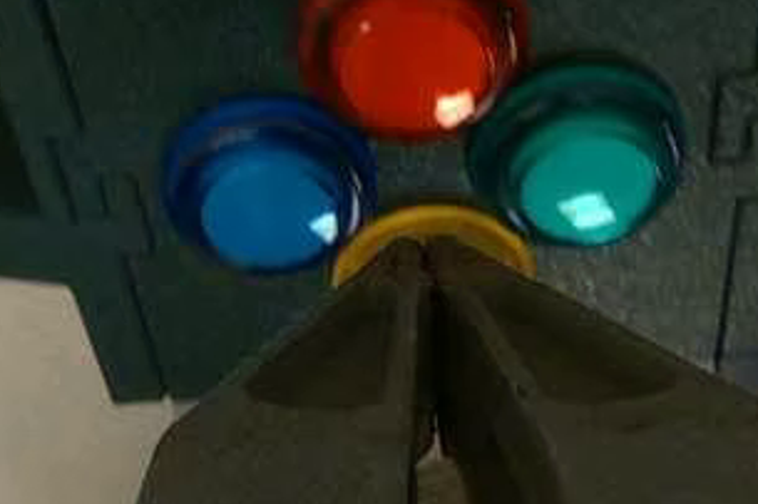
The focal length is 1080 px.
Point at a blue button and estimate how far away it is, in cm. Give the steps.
Location: (267, 175)
Edges: (165, 184), (374, 184)
Apparent size = 374 − 165 = 209 px
Physical size ≈ 3.1 cm
Depth = focal length × physical size / apparent size = 1080 × 3.1 / 209 = 16.0 cm
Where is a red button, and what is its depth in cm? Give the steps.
Location: (413, 6)
Edges: (301, 37), (525, 37)
Apparent size = 525 − 301 = 224 px
Physical size ≈ 3.1 cm
Depth = focal length × physical size / apparent size = 1080 × 3.1 / 224 = 14.9 cm
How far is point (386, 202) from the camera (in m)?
0.171
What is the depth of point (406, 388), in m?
0.093
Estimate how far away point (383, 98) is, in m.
0.148
